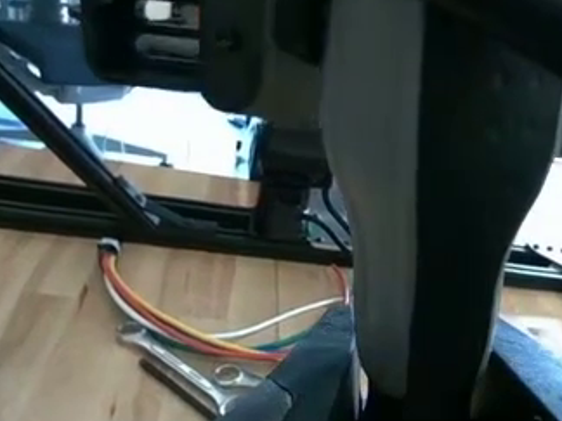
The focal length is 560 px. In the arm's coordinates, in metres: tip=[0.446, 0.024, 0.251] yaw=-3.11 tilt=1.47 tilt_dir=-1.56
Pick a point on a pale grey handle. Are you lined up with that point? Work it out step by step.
Pale grey handle: at (425, 217)
Going straight down, the gripper lands: below the picture
Offset right in the picture ≈ -0.010 m
Offset up in the picture ≈ -0.025 m (measured parallel to the ground, though from here the point appears above the landing spot)
Picture right, in the arm's axes = (cos(yaw), sin(yaw)) = (cos(-3.11), sin(-3.11)) = (-1.000, -0.032)
Picture up, in the arm's axes = (-sin(yaw), cos(yaw)) = (0.032, -1.000)
Move = offset right · picture right + offset up · picture up = -0.010 · (-1.000, -0.032) + (-0.025) · (0.032, -1.000) = (0.009, 0.025) m
Target = tip + move = (0.446, 0.024) + (0.009, 0.025) = (0.455, 0.049) m
Length of the move = √(0.009² + 0.025²) = 0.027 m
Lined up (within 0.02 m)? 0.027 ≥ 0.02, so no
